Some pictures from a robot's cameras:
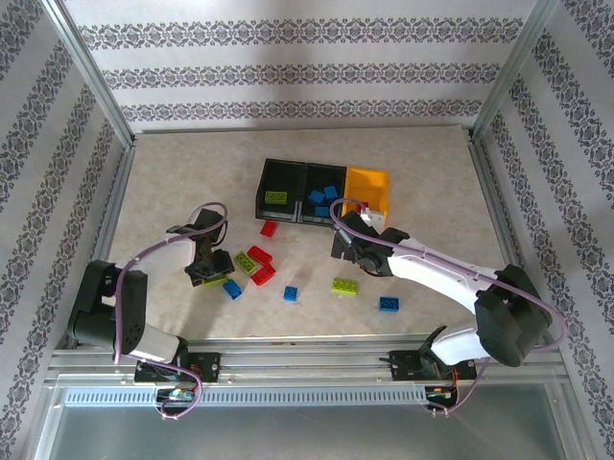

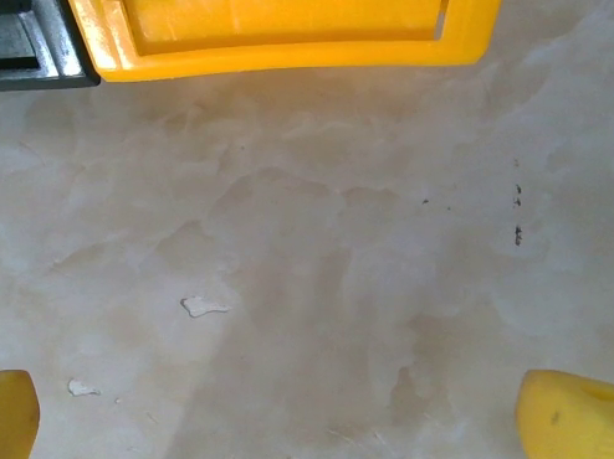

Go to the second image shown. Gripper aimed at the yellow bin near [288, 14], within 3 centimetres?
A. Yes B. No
B
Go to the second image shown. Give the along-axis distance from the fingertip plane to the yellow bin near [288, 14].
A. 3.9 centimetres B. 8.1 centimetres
B
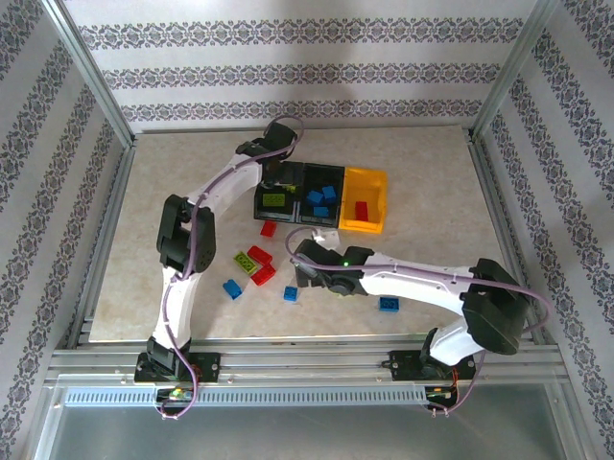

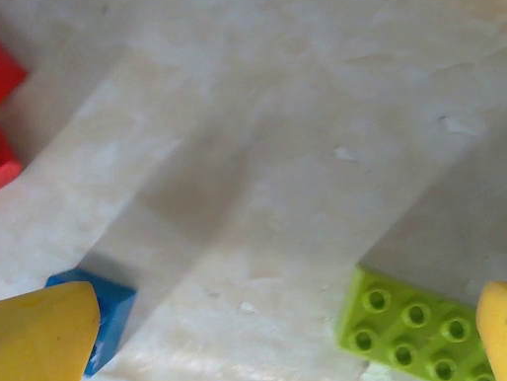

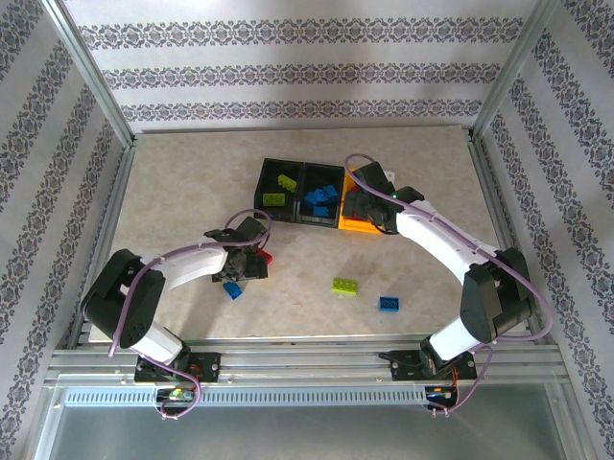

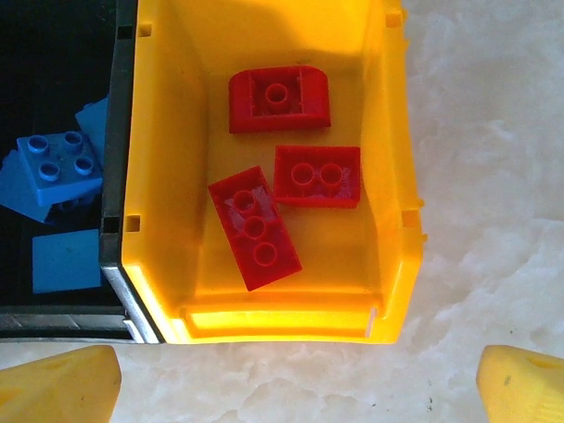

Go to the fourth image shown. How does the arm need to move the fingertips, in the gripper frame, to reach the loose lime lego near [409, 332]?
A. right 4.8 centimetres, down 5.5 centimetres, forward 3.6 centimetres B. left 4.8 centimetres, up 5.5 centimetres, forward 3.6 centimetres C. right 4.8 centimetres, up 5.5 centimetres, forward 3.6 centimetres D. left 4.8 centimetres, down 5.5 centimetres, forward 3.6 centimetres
A
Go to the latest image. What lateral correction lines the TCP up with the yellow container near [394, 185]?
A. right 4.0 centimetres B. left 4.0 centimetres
A
